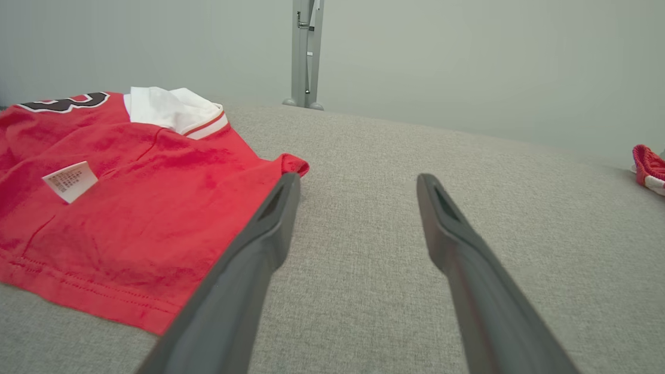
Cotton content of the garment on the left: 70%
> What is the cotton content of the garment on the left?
The garment on the left is 70% cotton.
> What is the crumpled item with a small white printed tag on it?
It is a piece of clothing that looks like a sports jersey.
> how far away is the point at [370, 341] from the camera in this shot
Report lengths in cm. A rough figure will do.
18 cm
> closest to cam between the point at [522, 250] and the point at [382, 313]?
The point at [382, 313]
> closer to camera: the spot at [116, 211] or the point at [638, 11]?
The spot at [116, 211]
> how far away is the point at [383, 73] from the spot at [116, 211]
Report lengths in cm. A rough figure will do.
61 cm
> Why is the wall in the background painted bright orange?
It isn't orange; it's a pale grey-green.
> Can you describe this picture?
Two dark gripper fingers reach over a grey fabric surface with a red garment lying on the left, another bit of red and white cloth at the right edge, and a pale wall behind.
